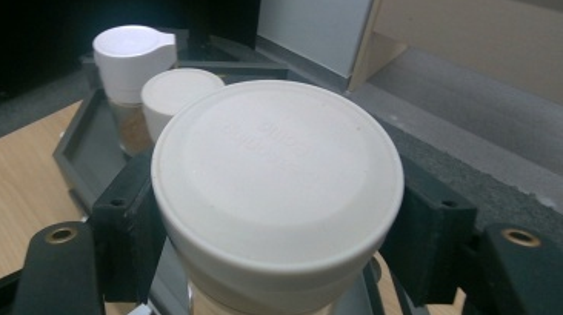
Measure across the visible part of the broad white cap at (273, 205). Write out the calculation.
Real span ≈ 5.0 cm
Edges: (157, 205), (400, 205)
Apparent span = 400 − 157 = 243 px
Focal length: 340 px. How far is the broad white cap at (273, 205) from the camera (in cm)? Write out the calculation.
Distance from the camera = focal length × real span ÷ apparent span = 340 × 5.0 ÷ 243 = 7.0 cm
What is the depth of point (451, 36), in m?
1.347
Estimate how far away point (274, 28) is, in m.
2.081
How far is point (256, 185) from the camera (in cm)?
7.2
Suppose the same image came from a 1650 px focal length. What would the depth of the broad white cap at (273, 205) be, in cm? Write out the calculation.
Distance from the camera = focal length × real span ÷ apparent span = 1650 × 5.0 ÷ 243 = 34.0 cm
